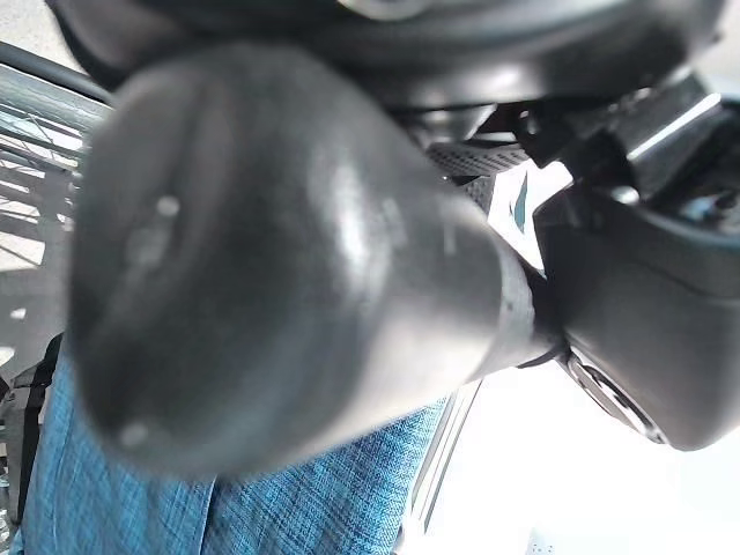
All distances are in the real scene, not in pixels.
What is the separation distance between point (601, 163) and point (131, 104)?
72 mm

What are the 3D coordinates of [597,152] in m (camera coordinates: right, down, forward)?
(0.036, -0.024, 0.061)

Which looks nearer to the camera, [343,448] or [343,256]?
[343,256]

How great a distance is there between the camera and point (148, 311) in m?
0.04

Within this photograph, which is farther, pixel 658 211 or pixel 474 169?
pixel 474 169

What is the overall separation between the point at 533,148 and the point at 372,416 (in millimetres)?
57

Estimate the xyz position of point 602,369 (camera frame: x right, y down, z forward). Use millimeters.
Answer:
(50, 18, 82)

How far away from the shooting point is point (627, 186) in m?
0.06

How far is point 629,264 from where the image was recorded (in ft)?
0.21

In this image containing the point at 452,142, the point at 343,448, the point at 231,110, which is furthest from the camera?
the point at 343,448

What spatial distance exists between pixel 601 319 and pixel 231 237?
0.239 ft

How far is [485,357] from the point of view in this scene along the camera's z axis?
7.4cm

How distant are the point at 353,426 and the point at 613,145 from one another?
2.45 inches

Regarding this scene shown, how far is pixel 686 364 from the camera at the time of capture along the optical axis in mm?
66

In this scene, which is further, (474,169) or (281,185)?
(474,169)

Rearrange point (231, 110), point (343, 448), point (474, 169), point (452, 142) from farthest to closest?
point (343, 448), point (474, 169), point (452, 142), point (231, 110)

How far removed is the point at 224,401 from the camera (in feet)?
0.16

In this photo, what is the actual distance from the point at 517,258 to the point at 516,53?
4.2 centimetres

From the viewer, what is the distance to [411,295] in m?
0.05

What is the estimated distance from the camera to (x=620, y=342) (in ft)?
0.24

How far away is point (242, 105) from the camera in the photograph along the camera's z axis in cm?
4.4

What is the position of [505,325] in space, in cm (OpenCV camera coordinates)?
(2.5, 0.8, 7.6)
